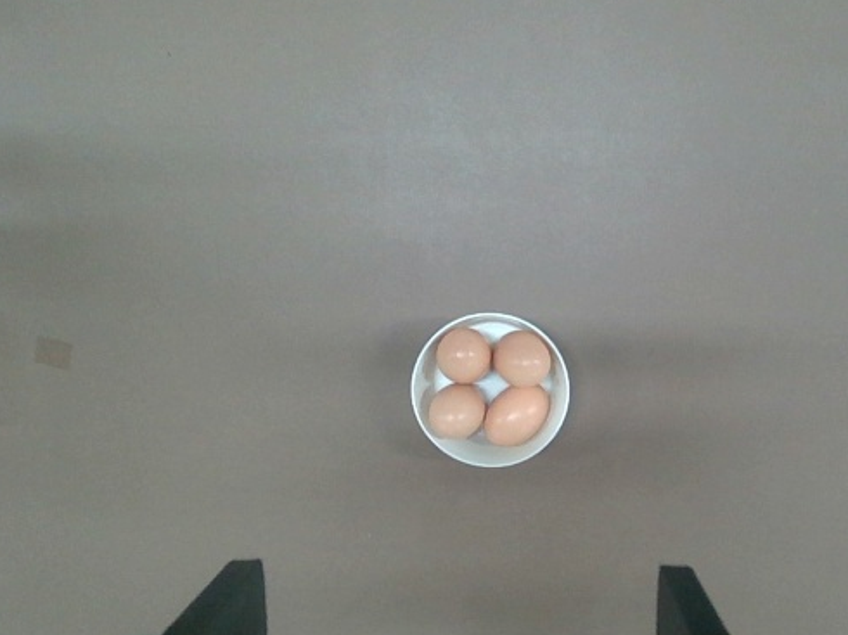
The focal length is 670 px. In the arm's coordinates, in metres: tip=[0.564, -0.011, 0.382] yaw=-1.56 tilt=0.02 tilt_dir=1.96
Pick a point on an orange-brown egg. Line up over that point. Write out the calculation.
Orange-brown egg: at (456, 417)
Spot straight below the gripper: (502, 362)
Gap right in the image ≈ -0.034 m
Gap up in the image ≈ -0.041 m
Image right, in the arm's axes = (cos(yaw), sin(yaw)) = (cos(-1.56), sin(-1.56)) = (0.011, -1.000)
Image up, in the arm's axes = (-sin(yaw), cos(yaw)) = (1.000, 0.011)
Move = gap right · image right + gap up · image up = -0.034 · (0.011, -1.000) + (-0.041) · (1.000, 0.011) = (-0.041, 0.034) m
Target = tip + move = (0.564, -0.011) + (-0.041, 0.034) = (0.523, 0.023) m
Distance to move = √((-0.041)² + 0.034²) = 0.053 m
Already lined up (within 0.02 m)? 0.053 ≥ 0.02, so no
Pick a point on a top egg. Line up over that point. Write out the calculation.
Top egg: at (520, 360)
Spot straight below the gripper: (502, 362)
Gap right in the image ≈ 0.013 m
Gap up in the image ≈ 0.002 m
Image right, in the arm's axes = (cos(yaw), sin(yaw)) = (cos(-1.56), sin(-1.56)) = (0.011, -1.000)
Image up, in the arm's axes = (-sin(yaw), cos(yaw)) = (1.000, 0.011)
Move = gap right · image right + gap up · image up = 0.013 · (0.011, -1.000) + 0.002 · (1.000, 0.011) = (0.002, -0.013) m
Target = tip + move = (0.564, -0.011) + (0.002, -0.013) = (0.566, -0.024) m
Distance to move = √(0.002² + (-0.013)²) = 0.013 m
Already lined up (within 0.02 m)? 0.013 < 0.02, so yes
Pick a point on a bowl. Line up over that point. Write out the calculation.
Bowl: at (478, 452)
Spot straight below the gripper: (502, 362)
Gap right in the image ≈ -0.020 m
Gap up in the image ≈ -0.072 m
Image right, in the arm's axes = (cos(yaw), sin(yaw)) = (cos(-1.56), sin(-1.56)) = (0.011, -1.000)
Image up, in the arm's axes = (-sin(yaw), cos(yaw)) = (1.000, 0.011)
Move = gap right · image right + gap up · image up = -0.020 · (0.011, -1.000) + (-0.072) · (1.000, 0.011) = (-0.072, 0.019) m
Target = tip + move = (0.564, -0.011) + (-0.072, 0.019) = (0.492, 0.008) m
Distance to move = √((-0.072)² + 0.019²) = 0.074 m
Already lined up (within 0.02 m)? 0.074 ≥ 0.02, so no
